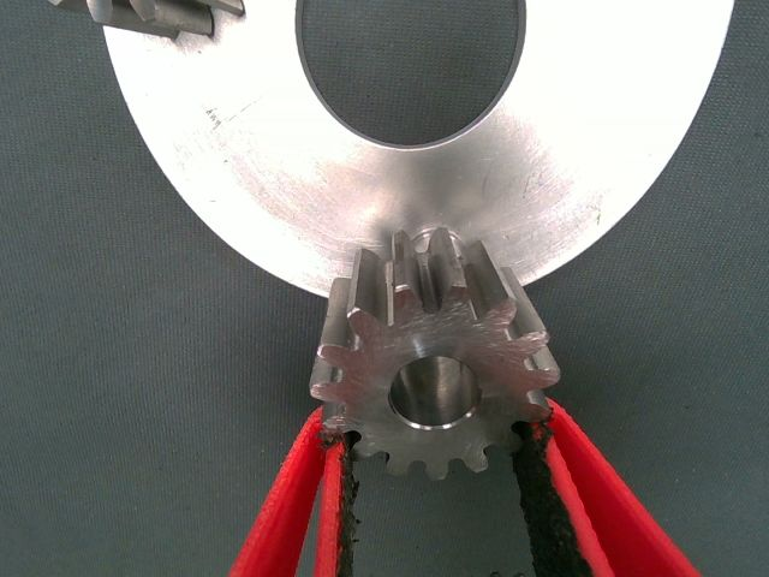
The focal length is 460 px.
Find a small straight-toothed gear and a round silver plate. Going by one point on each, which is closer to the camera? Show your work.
Small straight-toothed gear: at (401, 319), depth: about 7.0 cm
Round silver plate: at (596, 107), depth: about 10.5 cm
Compare the depths: 7.0 < 10.5
Closer: small straight-toothed gear
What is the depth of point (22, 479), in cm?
16.5
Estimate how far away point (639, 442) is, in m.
0.154
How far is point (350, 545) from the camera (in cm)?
6.8
